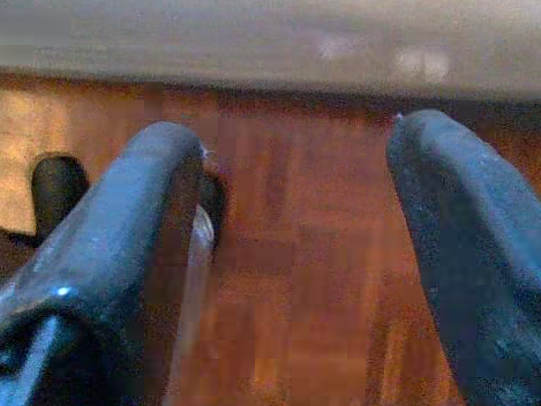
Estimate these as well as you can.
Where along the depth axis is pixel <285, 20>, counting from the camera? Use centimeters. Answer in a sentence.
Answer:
Pixel <285, 20> has a depth from the camera of 28.2 centimeters.
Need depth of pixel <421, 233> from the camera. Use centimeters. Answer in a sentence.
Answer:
The estimated depth of pixel <421, 233> from the camera is 8.4 centimeters.
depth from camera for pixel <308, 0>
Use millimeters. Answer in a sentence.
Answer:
The camera is separated from pixel <308, 0> by 258 millimeters.
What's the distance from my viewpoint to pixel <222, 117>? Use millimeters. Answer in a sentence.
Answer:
Measured from the camera, pixel <222, 117> is 657 millimeters away.
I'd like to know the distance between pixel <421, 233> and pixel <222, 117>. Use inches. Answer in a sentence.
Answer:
The vector from pixel <421, 233> to pixel <222, 117> has a length of 23.5 inches.
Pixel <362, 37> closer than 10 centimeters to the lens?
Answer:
no
